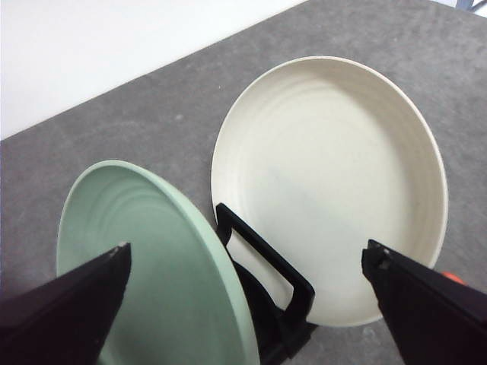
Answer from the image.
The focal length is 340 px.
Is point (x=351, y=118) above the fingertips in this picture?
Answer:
Yep.
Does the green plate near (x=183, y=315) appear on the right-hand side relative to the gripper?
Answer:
Nope
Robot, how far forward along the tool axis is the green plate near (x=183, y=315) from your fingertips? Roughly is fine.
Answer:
6 centimetres forward.
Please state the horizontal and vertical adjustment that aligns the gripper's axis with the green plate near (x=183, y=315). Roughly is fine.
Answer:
4 centimetres left, then 8 centimetres down.
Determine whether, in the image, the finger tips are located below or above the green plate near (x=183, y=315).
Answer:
Above.
